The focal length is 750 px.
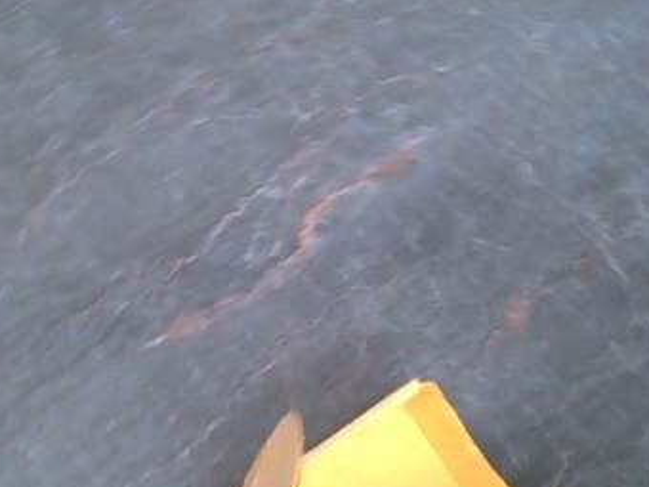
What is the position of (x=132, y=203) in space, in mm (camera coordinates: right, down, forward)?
(-97, -20, 374)

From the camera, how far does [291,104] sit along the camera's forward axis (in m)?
0.409

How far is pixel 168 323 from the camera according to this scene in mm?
357

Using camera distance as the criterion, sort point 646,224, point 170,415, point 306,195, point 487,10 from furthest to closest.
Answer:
1. point 487,10
2. point 646,224
3. point 306,195
4. point 170,415

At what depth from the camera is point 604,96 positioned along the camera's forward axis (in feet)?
1.461

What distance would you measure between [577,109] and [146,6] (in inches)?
9.67

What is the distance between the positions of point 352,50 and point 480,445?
0.221 m

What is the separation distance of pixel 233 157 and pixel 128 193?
58 millimetres

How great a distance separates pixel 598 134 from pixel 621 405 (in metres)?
0.149

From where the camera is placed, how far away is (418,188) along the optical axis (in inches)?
15.96

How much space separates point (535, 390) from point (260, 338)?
138mm

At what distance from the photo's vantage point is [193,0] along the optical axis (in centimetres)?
41.9

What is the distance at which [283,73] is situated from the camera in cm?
41.4

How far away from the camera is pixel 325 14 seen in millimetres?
431

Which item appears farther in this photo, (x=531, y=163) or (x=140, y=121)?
(x=531, y=163)

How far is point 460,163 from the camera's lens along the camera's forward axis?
41.5 centimetres

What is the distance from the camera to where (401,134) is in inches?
16.31

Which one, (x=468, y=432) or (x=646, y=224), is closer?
(x=468, y=432)

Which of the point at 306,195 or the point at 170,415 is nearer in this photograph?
the point at 170,415

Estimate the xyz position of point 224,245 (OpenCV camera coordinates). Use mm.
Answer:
(-51, 1, 376)

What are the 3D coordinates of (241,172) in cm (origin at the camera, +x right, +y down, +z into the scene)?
(-4.4, -3.6, 39.0)

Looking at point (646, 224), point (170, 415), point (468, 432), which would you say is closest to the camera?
point (170, 415)

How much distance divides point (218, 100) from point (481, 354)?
18.9 cm
